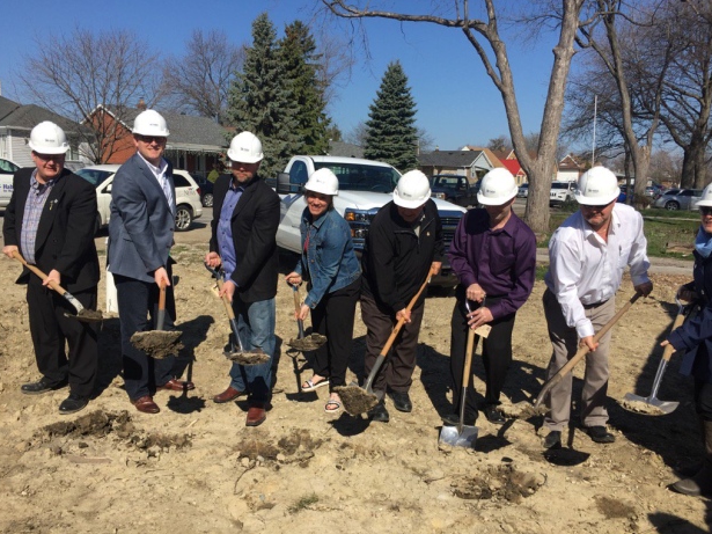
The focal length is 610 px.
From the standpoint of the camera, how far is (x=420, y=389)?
17.7 ft

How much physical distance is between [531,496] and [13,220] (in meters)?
4.31

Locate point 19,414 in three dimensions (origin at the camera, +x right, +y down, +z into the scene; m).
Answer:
(-2.55, 1.11, 4.59)

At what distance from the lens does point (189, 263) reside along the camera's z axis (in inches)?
390

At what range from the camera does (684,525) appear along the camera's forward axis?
11.0 feet

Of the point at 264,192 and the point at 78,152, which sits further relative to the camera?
the point at 78,152

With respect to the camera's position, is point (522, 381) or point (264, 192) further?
point (522, 381)

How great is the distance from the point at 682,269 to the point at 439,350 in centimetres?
707

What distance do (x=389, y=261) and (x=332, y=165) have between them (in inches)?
201

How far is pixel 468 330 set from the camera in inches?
172

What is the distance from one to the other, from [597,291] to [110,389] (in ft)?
13.0

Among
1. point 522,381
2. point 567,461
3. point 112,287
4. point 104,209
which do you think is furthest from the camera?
point 104,209

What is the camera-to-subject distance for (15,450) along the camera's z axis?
407cm

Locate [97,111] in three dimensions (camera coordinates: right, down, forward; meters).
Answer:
(-11.64, -7.00, 27.32)

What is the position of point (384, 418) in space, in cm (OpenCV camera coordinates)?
(22, 115, 461)

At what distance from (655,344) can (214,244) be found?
4.92 meters

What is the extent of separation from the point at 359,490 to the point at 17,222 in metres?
3.32

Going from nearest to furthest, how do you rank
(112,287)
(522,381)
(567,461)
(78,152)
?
(567,461) < (522,381) < (112,287) < (78,152)

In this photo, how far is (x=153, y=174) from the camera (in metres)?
4.45

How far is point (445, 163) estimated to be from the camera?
73.9 meters

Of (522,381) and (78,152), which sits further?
(78,152)

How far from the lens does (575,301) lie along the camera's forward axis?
13.1 feet

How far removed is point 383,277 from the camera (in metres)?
4.52
